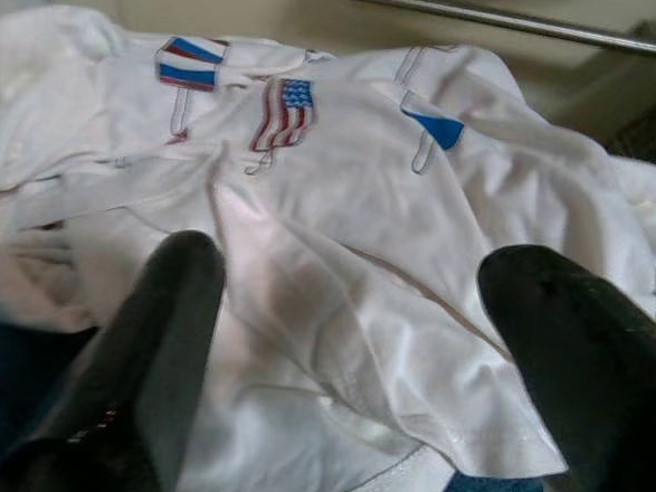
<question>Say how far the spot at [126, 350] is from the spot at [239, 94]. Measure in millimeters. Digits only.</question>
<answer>204</answer>
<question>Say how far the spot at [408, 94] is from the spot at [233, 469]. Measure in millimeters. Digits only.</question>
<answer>202</answer>
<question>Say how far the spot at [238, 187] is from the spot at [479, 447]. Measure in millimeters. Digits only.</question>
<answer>134</answer>
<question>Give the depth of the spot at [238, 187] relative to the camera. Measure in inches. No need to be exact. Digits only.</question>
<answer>8</answer>
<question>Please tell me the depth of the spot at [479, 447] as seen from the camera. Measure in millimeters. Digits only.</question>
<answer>138</answer>
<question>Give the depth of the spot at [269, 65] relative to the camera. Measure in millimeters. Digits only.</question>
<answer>268</answer>
